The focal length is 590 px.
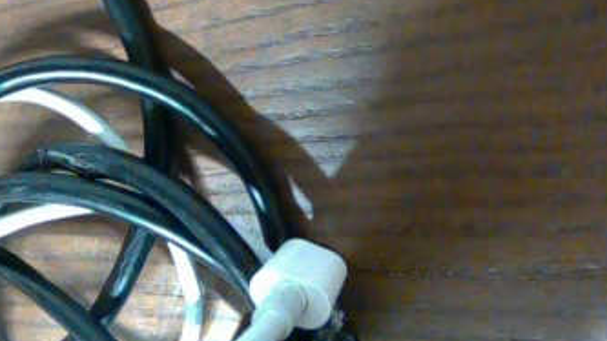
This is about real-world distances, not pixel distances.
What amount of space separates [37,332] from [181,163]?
0.060 meters

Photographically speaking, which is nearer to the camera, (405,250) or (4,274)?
(405,250)

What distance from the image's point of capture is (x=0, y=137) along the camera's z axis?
11.5 centimetres

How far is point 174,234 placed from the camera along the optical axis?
9.4 centimetres

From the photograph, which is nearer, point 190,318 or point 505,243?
point 505,243

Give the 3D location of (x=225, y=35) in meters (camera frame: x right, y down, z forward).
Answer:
(-0.012, -0.021, 0.089)

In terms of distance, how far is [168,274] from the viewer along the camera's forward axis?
4.25 inches

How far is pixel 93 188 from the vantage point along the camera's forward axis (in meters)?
0.096

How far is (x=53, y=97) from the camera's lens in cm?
10.2

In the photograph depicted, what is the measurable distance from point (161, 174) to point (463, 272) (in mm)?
48

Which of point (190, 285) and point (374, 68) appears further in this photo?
point (190, 285)

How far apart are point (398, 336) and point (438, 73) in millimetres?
41

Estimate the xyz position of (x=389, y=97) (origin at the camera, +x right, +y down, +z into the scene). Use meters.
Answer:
(0.012, -0.010, 0.082)

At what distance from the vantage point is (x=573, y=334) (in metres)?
0.082

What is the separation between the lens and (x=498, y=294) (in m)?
0.085

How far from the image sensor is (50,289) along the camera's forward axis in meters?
0.110

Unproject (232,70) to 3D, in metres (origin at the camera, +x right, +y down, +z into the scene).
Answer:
(-0.011, -0.015, 0.090)

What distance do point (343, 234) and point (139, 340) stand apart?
0.051m

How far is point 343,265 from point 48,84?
0.202ft

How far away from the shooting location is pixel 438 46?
7.8 cm
